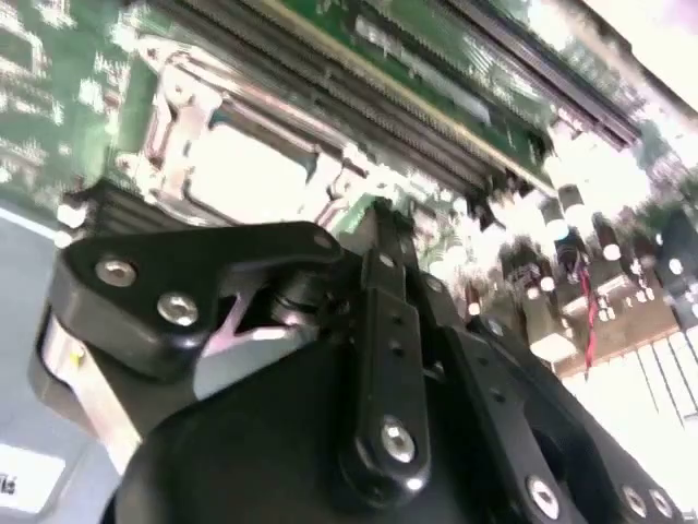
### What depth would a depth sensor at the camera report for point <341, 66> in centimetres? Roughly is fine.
14

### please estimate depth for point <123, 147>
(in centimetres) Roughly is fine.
18

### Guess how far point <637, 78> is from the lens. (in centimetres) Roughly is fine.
13

